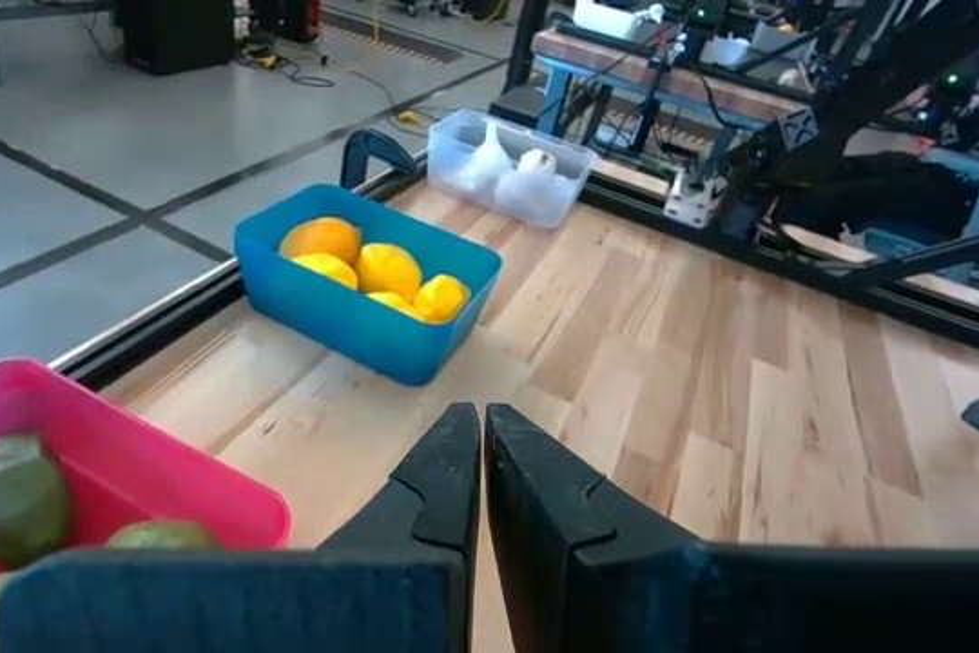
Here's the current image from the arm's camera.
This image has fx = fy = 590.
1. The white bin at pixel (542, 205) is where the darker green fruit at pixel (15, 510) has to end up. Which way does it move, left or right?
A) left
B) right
B)
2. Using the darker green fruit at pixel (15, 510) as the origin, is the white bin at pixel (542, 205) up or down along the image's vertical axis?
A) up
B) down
A)
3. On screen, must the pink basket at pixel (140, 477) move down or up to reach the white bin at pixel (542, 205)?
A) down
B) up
B)
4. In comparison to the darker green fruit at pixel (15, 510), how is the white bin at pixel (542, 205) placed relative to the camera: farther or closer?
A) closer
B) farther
B)
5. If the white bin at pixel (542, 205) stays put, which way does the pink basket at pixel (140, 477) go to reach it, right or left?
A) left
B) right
B)
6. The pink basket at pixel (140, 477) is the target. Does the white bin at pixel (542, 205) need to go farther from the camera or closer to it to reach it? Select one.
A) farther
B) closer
B)
